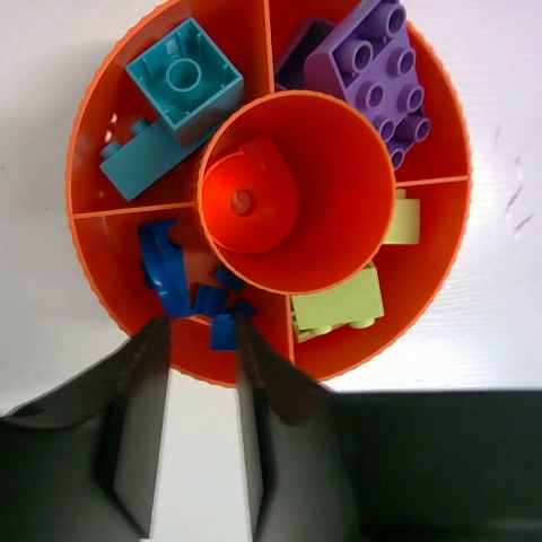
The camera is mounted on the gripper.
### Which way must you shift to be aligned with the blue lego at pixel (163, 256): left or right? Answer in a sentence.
In this image, the blue lego at pixel (163, 256) sits on the gripper's left.

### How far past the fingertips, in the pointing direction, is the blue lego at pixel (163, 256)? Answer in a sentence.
The along-axis distance from the fingertips to the blue lego at pixel (163, 256) works out to 54 millimeters.

